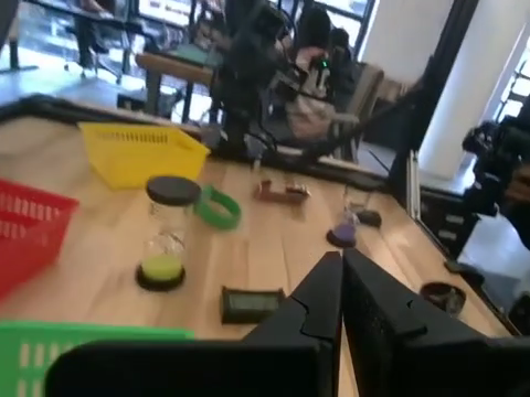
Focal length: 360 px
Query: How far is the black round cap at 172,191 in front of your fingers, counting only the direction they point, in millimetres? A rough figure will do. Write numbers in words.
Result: one hundred ninety-two millimetres
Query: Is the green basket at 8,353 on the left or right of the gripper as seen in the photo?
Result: left
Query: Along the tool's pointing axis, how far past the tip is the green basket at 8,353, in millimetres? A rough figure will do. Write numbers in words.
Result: sixty-one millimetres
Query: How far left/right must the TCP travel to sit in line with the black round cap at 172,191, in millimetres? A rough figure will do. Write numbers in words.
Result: one hundred twenty-nine millimetres left
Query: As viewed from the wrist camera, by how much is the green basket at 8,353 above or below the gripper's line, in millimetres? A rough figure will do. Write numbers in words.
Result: ninety-three millimetres down
